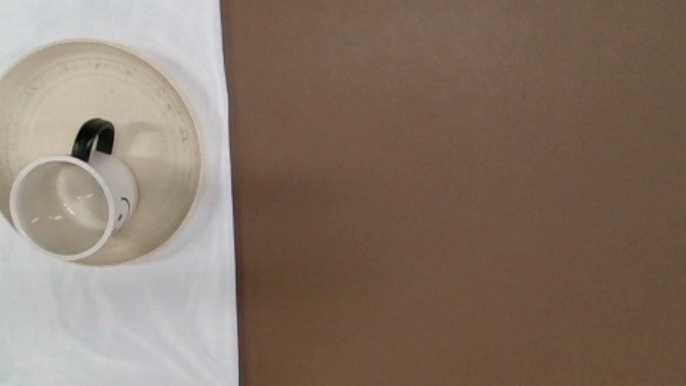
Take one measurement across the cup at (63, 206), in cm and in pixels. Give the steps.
True span ≈ 11.3 cm
Edges: (25, 235), (123, 163)
Apparent span = √((123 - 25)² + (235 - 163)²) = 122 px
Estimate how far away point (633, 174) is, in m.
0.59
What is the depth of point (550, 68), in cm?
57.7
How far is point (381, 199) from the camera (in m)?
0.61
